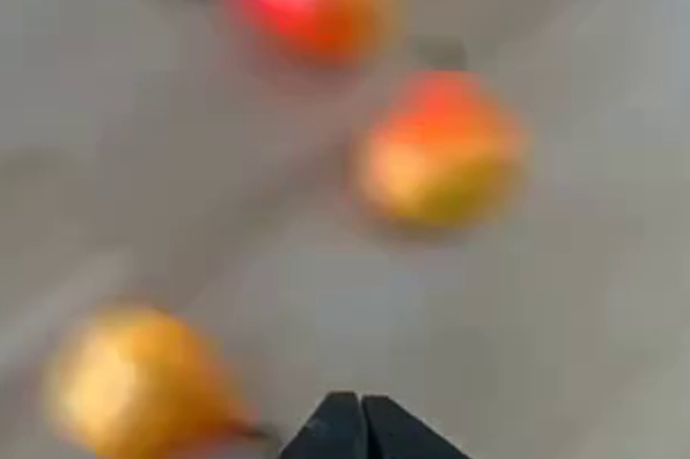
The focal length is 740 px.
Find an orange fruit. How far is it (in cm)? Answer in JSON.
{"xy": [444, 151], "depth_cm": 15.3}
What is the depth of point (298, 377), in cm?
16.7
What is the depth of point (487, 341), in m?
0.176
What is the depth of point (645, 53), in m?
0.195
